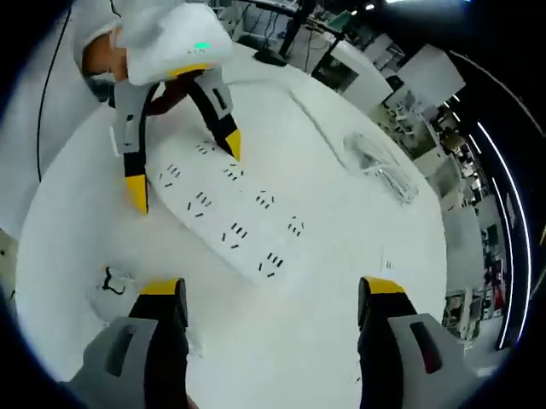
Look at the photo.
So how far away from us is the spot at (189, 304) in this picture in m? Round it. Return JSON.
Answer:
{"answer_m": 0.15}
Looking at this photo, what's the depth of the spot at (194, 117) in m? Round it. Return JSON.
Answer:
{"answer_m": 0.23}
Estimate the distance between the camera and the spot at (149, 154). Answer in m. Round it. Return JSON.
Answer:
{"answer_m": 0.16}
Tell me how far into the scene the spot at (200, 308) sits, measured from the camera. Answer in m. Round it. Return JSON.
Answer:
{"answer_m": 0.15}
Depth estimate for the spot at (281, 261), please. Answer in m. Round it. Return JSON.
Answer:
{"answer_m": 0.17}
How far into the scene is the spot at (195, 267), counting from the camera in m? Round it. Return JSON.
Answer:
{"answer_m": 0.16}
